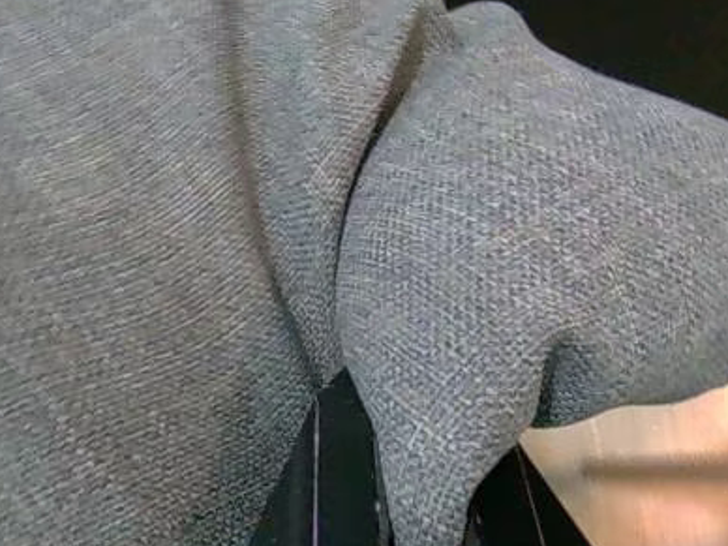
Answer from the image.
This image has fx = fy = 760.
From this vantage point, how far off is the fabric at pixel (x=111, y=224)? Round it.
0.10 metres

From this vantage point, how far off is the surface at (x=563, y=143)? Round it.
0.09 metres

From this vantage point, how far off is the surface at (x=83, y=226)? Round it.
0.10 metres

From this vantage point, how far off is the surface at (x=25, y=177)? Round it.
0.10 metres

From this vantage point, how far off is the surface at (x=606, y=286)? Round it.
0.08 metres

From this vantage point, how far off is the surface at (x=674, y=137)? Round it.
0.10 metres

